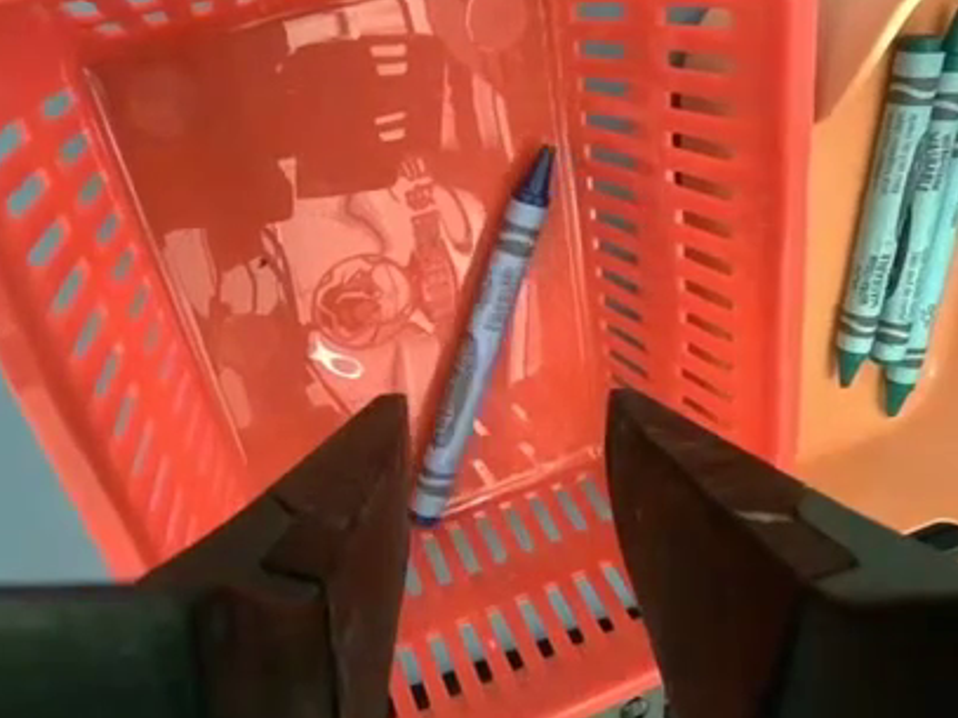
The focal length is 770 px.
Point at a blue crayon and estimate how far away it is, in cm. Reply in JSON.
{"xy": [533, 196], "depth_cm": 16.0}
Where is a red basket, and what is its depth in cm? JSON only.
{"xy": [213, 111], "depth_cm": 13.8}
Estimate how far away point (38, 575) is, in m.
0.166
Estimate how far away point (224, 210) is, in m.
0.146
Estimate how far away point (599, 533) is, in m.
0.185
